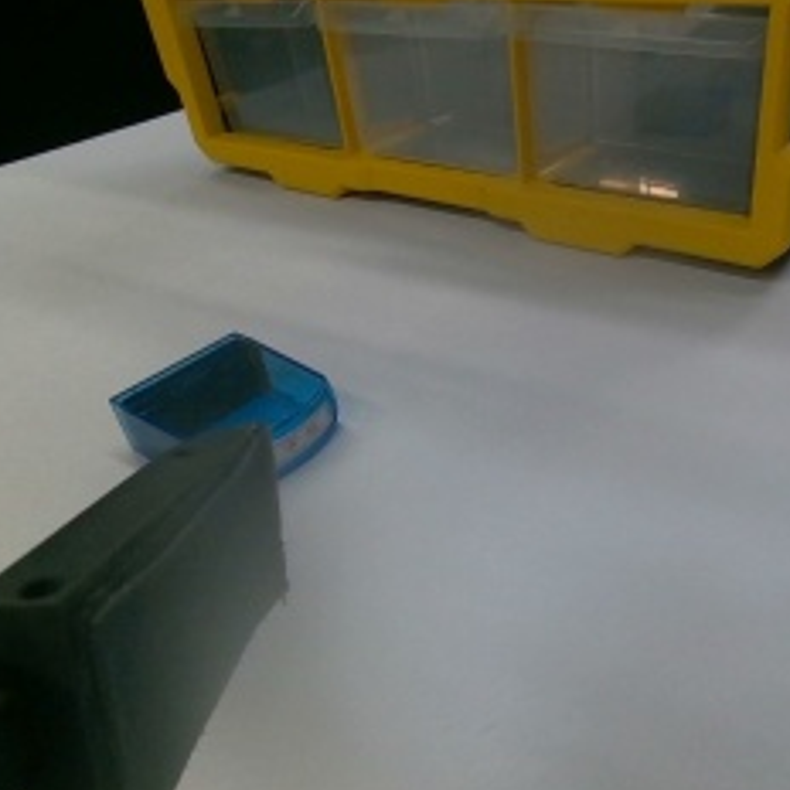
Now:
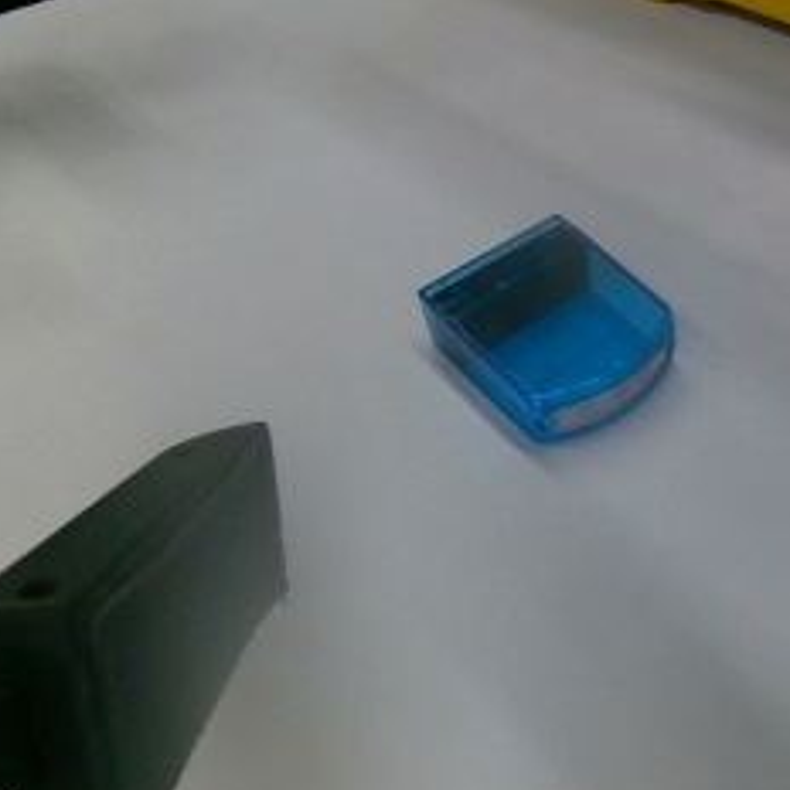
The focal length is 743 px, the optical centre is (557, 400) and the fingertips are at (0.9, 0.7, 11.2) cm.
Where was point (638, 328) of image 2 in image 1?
[301, 395]
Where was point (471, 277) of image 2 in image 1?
[159, 383]
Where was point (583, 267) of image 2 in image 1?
[257, 364]
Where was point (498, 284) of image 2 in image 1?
[183, 385]
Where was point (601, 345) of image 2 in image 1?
[273, 419]
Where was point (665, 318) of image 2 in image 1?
[322, 385]
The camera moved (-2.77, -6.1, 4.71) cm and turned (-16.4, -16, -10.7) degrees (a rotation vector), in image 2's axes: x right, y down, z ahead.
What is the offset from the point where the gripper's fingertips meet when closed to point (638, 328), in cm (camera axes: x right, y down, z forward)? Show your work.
In image 1: (301, 395)
Lens distortion: small
Without the rotation = (301, 395) rotated by (16.4, 16, 10.7) degrees = (536, 153)
Shift in y = 153 - 328 = -175 px
Pixels from centre = 153 - 400 = -247 px
Depth = (focal length · move down - pixels from centre · move ahead) / shift = (743 · (-6.1) - (-247) · 4.71) / (-175) = (-4532.3 - (-1163.37)) / (-175) = -3368.93 / (-175) = 19.3 cm
Right of the camera = (x - centre x) · depth / focal length = (638 - 557) · 19.3 / 743 = 2.1 cm
Down from the camera = (y - centre y) · depth / focal length = (328 - 400) · 19.3 / 743 = -1.9 cm
Offset = (right, down, depth) - fingertips = (2.1, -1.9, 19.3) - (0.9, 0.7, 11.2) = (1.2, -2.6, 8.1) cm
If I closed now, would that point be between the fingertips? no
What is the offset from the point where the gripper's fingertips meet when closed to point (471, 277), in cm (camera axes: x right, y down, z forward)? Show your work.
In image 1: (159, 383)
Lens distortion: small
Without the rotation = (159, 383) rotated by (16.4, 16, 10.7) degrees = (410, 122)
Shift in y = 122 - 277 = -155 px
Pixels from centre = 122 - 400 = -278 px
Depth = (focal length · move down - pixels from centre · move ahead) / shift = (743 · (-6.1) - (-278) · 4.71) / (-155) = (-4532.3 - (-1309.38)) / (-155) = -3222.92 / (-155) = 20.8 cm
Right of the camera = (x - centre x) · depth / focal length = (471 - 557) · 20.8 / 743 = -2.4 cm
Down from the camera = (y - centre y) · depth / focal length = (277 - 400) · 20.8 / 743 = -3.4 cm
Offset = (right, down, depth) - fingertips = (-2.4, -3.4, 20.8) - (0.9, 0.7, 11.2) = (-3.3, -4.1, 9.6) cm
If I closed now, would that point be between the fingertips? no
